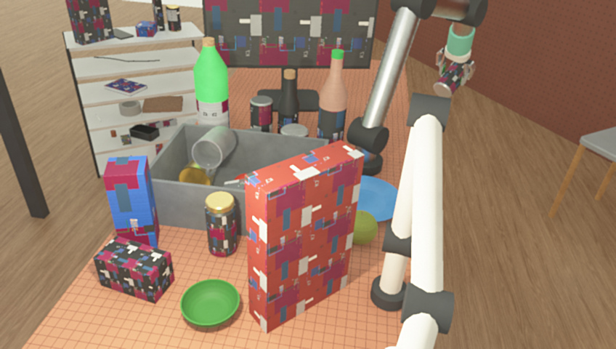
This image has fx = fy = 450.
Distance of the bottle at pixel <288, 102> from the lens in millimeters? Tell me briefly. -> Maybe 1229 mm.
In terms of depth, which comes first from the camera: the can at pixel <261, 113> or the box at pixel <132, 199>? Tell me briefly. -> The box is closer to the camera.
Is it the spot at <327, 230> or the mug at pixel <210, 151> that's closer to the camera? Tell me briefly. -> I'd say the spot at <327, 230>.
Estimate the distance between the camera and the spot at <207, 89>. Measure in millimeters. Tell me briefly. -> The camera is 1171 mm from the spot at <207, 89>.
Distance of the spot at <314, 23> from the lens in millimeters? Tell me briefly. -> Looks like 1446 mm.
How much is the distance from the box at pixel <132, 199> to the mug at pixel <210, 151> in millimeters? Tell me briefly. -> Approximately 271 mm.
